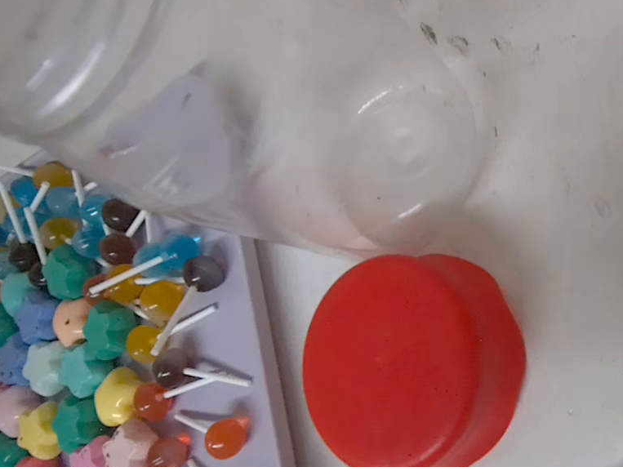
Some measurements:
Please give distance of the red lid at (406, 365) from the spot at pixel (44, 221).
22.6 centimeters
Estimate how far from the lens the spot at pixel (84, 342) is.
29.0 centimeters
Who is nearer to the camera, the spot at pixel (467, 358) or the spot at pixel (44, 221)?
the spot at pixel (467, 358)
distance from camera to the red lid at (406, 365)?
16.2 centimeters
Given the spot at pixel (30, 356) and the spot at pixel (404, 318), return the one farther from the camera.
the spot at pixel (30, 356)
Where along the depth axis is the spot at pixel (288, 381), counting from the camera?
22.9 centimeters
